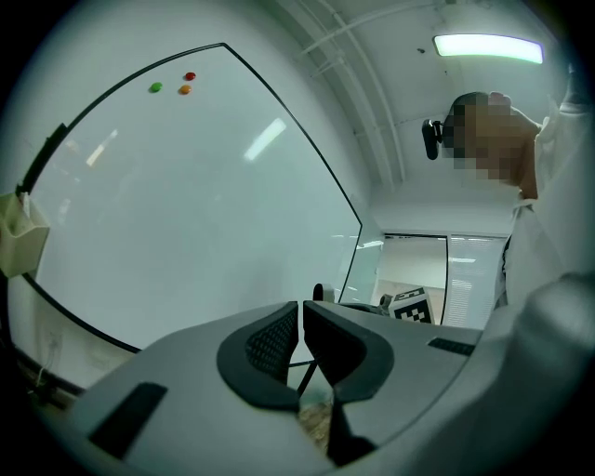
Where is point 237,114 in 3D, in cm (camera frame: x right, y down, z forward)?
(-18.1, -36.4, 32.3)

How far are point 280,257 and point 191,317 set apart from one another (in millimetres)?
305

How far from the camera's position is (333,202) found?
673 mm

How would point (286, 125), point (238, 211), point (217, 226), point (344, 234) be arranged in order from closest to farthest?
point (217, 226) → point (238, 211) → point (286, 125) → point (344, 234)

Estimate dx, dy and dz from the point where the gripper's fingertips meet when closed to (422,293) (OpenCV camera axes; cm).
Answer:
(18.0, 3.3, 5.3)

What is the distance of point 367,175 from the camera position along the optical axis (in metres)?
2.338

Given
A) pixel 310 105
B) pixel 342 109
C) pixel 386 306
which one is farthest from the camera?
pixel 342 109

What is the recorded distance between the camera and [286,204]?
0.469m

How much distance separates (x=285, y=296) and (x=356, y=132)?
2522mm

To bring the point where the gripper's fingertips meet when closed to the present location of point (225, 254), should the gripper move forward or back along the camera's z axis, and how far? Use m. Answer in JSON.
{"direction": "forward", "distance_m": 0.223}

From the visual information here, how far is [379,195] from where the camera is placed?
2.335 metres

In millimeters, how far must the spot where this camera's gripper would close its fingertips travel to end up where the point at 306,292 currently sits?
474

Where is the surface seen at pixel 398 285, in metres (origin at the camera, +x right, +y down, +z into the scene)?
(2.025, 1.007, 2.410)

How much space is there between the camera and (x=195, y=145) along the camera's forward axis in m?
0.262

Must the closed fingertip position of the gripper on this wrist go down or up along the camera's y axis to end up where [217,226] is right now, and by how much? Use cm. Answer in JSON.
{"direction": "up", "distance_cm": 7.8}

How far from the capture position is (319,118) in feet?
3.974

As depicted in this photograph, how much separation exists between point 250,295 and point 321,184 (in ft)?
1.701

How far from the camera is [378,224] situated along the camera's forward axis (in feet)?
7.069

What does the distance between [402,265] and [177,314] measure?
3172 mm

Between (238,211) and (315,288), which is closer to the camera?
(315,288)

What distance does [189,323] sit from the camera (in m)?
0.262

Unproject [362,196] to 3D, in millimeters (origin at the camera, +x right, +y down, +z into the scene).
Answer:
(1020, -635, 2092)

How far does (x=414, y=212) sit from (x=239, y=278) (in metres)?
2.553

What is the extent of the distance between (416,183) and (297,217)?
8.828 feet

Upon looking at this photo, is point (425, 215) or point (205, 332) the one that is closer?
point (205, 332)

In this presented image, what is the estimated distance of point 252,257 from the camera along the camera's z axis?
38.5cm

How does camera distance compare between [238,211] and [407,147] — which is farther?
[407,147]
